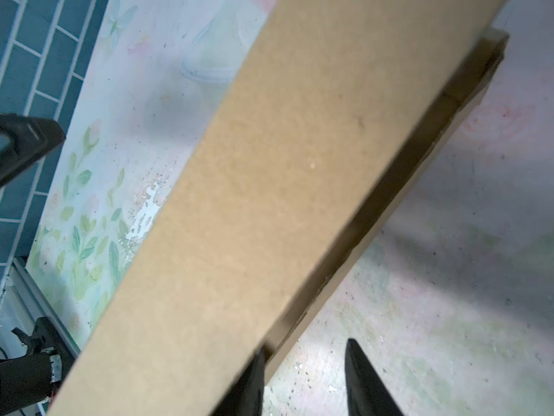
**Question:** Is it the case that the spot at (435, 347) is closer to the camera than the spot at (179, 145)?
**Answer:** Yes.

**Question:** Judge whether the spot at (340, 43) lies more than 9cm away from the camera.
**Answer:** No.

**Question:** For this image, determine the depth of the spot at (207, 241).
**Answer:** Somewhere near 7.2cm.

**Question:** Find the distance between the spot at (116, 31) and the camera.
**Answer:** 48.1cm from the camera.

